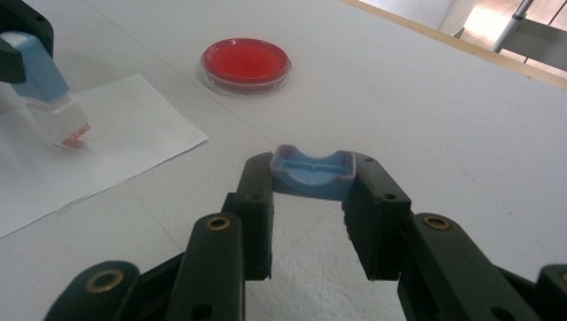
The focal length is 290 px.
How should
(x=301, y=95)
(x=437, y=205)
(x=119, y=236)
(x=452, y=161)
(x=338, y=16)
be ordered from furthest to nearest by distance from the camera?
(x=338, y=16)
(x=301, y=95)
(x=452, y=161)
(x=437, y=205)
(x=119, y=236)

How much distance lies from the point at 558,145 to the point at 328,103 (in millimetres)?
193

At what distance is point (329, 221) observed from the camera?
16.7cm

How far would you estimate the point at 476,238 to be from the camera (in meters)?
0.168

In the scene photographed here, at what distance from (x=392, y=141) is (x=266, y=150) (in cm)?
9.7

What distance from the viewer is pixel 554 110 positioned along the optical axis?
10.92 inches

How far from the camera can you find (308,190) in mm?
78

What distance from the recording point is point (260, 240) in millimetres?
64

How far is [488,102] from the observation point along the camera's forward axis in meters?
0.276

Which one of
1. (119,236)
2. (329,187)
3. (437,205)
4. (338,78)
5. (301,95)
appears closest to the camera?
(329,187)

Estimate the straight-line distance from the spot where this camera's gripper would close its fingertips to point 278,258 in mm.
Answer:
58

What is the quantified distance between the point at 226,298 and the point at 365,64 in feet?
0.986

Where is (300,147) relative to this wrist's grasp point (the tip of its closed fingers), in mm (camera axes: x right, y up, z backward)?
(3, 15, -94)

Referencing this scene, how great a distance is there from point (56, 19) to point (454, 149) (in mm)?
402

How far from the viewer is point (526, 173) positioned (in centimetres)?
21.2

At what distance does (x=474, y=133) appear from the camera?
0.240m

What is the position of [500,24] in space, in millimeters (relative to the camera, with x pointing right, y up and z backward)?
(1609, 1000, -2131)

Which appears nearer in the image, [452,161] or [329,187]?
[329,187]

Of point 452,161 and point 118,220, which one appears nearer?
point 118,220

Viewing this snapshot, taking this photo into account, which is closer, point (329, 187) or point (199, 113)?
point (329, 187)

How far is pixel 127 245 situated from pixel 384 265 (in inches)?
5.08

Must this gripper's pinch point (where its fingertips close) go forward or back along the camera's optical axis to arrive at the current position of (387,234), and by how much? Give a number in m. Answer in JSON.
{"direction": "back", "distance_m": 0.046}

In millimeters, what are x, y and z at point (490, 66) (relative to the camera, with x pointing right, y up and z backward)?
(237, 107, -330)

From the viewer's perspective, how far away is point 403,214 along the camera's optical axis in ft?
0.221

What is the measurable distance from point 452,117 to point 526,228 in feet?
0.359

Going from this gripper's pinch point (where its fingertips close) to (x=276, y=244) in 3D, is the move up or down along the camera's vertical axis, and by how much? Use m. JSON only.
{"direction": "down", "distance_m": 0.038}

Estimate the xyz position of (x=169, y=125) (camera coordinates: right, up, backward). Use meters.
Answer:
(-0.082, 0.025, -0.209)
